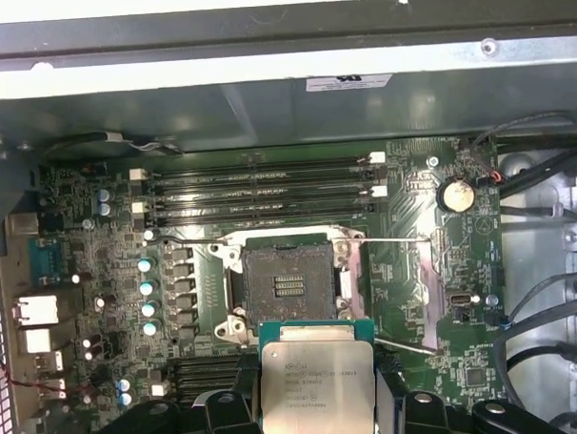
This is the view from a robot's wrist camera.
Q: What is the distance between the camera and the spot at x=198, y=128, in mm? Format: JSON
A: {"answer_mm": 200}
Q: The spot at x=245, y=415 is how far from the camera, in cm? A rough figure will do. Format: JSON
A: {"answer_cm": 10}
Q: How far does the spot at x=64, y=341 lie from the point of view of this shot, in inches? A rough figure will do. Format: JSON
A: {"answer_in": 9}
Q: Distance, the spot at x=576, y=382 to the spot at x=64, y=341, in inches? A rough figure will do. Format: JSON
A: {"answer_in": 14}
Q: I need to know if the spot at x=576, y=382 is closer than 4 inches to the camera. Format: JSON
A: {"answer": false}
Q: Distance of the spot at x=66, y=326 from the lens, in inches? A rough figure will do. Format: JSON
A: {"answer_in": 9}
